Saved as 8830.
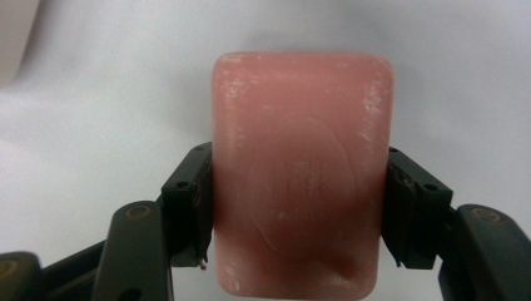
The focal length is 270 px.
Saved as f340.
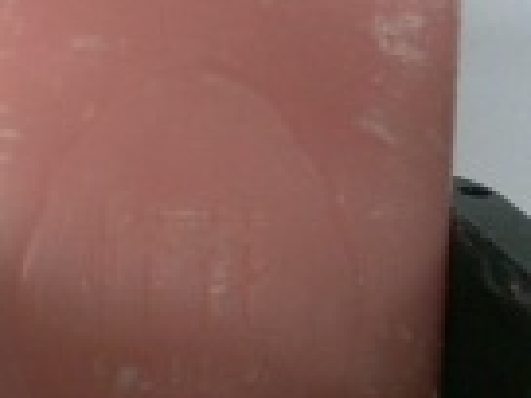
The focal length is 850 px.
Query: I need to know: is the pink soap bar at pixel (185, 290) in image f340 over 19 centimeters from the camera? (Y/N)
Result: N.
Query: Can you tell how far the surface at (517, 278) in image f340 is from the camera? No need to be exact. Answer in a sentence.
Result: The camera is 8 centimeters from the surface at (517, 278) in image f340.
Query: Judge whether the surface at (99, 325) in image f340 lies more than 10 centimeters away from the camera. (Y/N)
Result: N.
